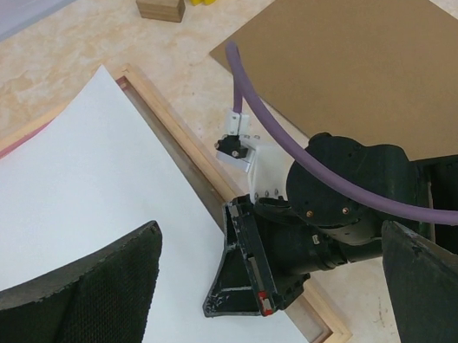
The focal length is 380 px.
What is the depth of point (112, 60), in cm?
52.1
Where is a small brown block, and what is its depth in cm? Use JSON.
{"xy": [161, 5], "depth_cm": 52.3}
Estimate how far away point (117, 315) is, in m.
0.105
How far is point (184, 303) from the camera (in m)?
0.414
